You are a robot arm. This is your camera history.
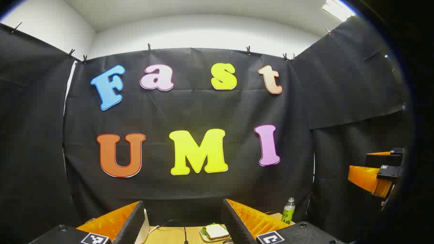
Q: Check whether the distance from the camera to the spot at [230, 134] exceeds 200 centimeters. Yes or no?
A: no
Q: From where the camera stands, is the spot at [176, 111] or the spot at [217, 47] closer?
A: the spot at [176, 111]
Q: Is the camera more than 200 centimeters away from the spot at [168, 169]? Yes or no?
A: no
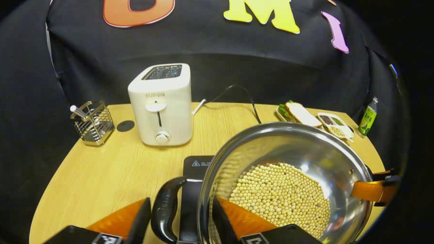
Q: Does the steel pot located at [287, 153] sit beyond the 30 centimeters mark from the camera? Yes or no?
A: no
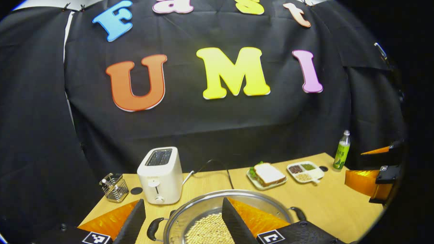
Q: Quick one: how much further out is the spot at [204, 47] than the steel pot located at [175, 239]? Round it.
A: approximately 45 centimeters
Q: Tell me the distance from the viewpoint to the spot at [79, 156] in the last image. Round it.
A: approximately 53 centimeters
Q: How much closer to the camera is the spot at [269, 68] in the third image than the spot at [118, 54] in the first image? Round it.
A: 15 centimeters
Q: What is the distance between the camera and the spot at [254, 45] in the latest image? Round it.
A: approximately 70 centimeters
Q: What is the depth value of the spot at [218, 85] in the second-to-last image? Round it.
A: approximately 57 centimeters
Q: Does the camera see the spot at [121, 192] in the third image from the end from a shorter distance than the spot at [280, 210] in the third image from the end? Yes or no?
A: yes
